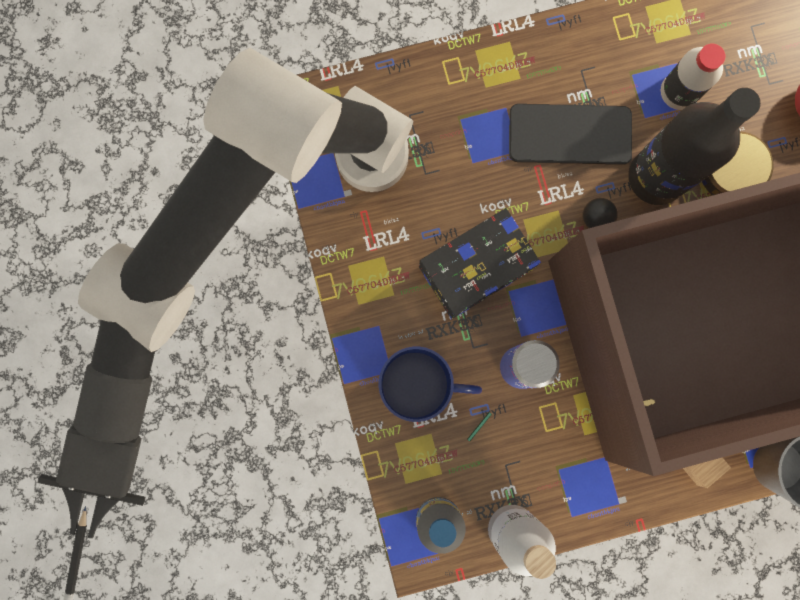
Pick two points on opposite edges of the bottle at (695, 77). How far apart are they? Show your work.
True span ~ 4.9 cm
Edges: (679, 61), (708, 90)
Apparent span = sqrt((708 - 679)**2 + (90 - 61)**2) = 41 px
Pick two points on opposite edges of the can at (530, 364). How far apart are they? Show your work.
True span ~ 5.1 cm
Edges: (530, 341), (530, 387)
Apparent span = 387 - 341 = 46 px
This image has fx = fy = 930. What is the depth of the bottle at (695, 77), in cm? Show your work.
Depth = focal length * true span / apparent span = 930 * 4.9 / 41 = 111.1 cm
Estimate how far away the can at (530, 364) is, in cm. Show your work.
Depth = focal length * true span / apparent span = 930 * 5.1 / 46 = 103.1 cm
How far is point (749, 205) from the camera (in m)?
1.049
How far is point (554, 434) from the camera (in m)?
1.155
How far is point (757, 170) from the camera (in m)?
1.154
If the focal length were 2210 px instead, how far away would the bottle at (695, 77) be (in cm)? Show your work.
Depth = focal length * true span / apparent span = 2210 * 4.9 / 41 = 264.1 cm
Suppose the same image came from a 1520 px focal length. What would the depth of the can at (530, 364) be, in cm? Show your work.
Depth = focal length * true span / apparent span = 1520 * 5.1 / 46 = 168.5 cm
